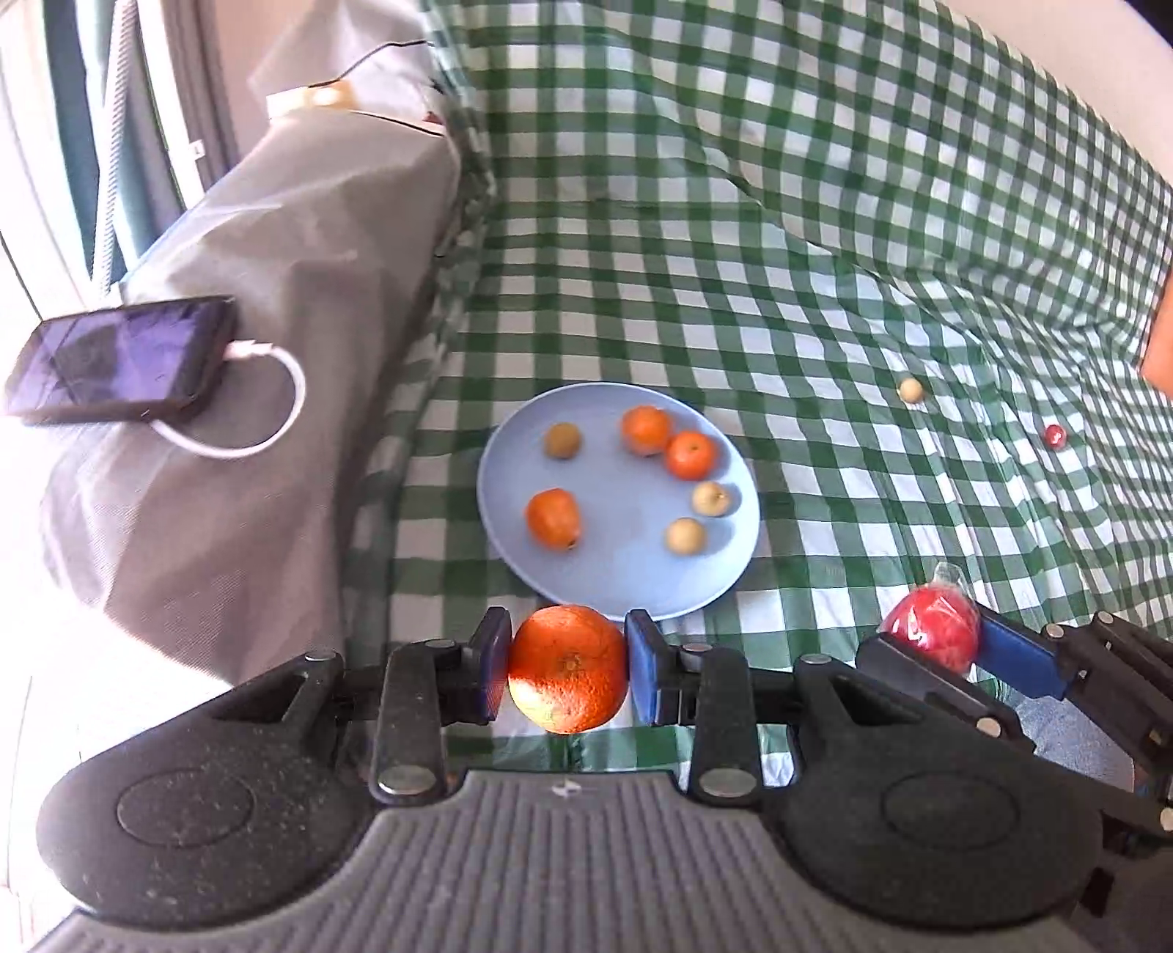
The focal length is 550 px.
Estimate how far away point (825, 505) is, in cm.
40.3
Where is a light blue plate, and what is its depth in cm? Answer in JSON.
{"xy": [621, 567], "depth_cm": 35.1}
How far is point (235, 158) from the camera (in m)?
0.708
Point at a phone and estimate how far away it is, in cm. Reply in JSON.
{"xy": [140, 362], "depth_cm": 19.9}
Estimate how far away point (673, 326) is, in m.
0.507
